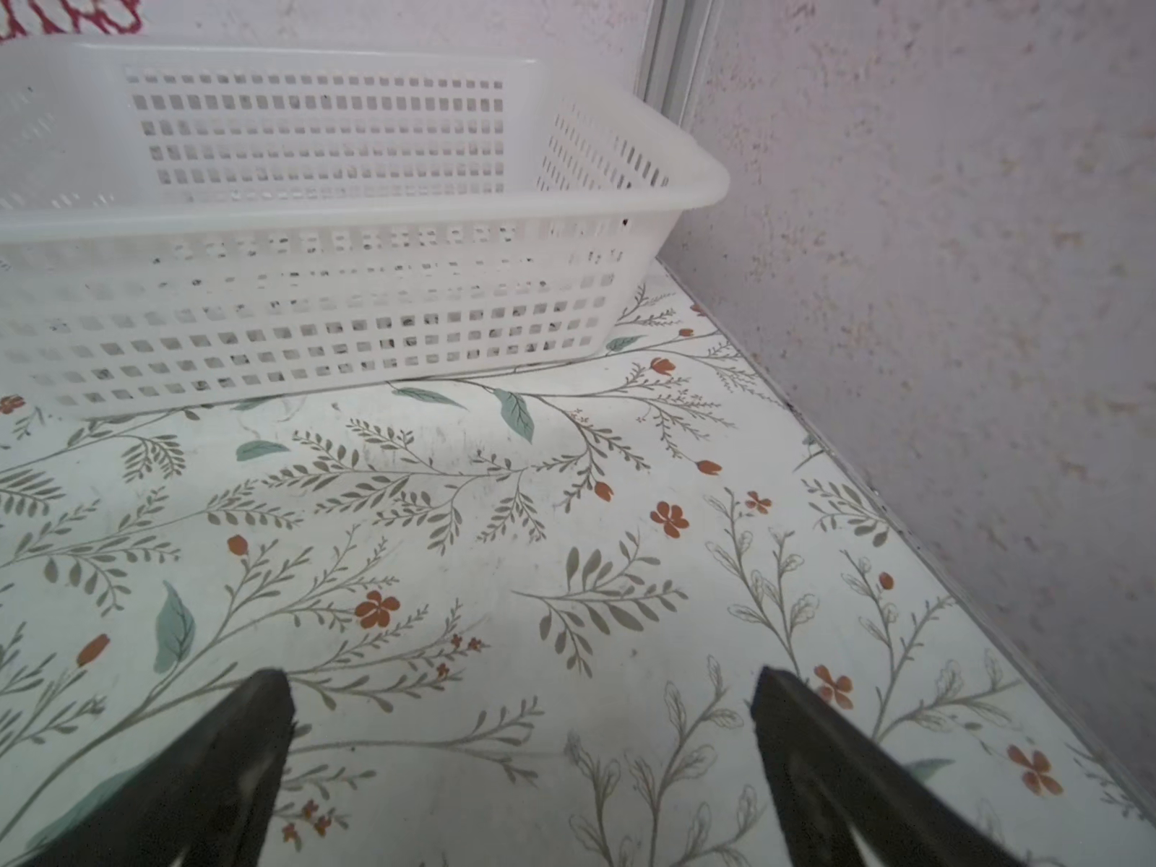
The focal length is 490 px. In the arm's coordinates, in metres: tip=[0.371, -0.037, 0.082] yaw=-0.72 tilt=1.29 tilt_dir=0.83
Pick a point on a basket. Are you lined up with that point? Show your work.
Basket: at (287, 217)
Where the gripper would land, going straight down: (509, 796)
Gap right in the picture ~ -0.076 m
Gap up in the picture ~ 0.121 m
Picture right, in the arm's axes = (cos(yaw), sin(yaw)) = (cos(-0.72), sin(-0.72)) = (0.752, -0.659)
Picture up, in the arm's axes = (-sin(yaw), cos(yaw)) = (0.659, 0.752)
Move = gap right * picture right + gap up * picture up = -0.076 * (0.752, -0.659) + 0.121 * (0.659, 0.752) = (0.023, 0.141) m
Target = tip + move = (0.371, -0.037) + (0.023, 0.141) = (0.394, 0.104) m
Distance to move = sqrt(0.023**2 + 0.141**2) = 0.143 m
Lined up (within 0.02 m)? 0.143 >= 0.02, so no
